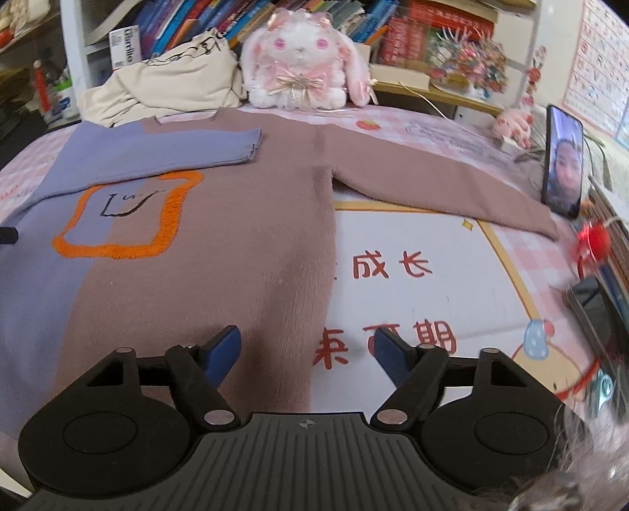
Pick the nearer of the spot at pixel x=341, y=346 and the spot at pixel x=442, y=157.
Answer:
The spot at pixel x=341, y=346
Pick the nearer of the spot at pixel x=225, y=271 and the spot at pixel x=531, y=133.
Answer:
The spot at pixel x=225, y=271
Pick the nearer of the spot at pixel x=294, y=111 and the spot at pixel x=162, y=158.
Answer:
The spot at pixel x=162, y=158
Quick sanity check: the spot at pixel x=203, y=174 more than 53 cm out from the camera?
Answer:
No
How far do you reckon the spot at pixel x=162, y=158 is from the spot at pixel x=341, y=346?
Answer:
Approximately 27.2 cm
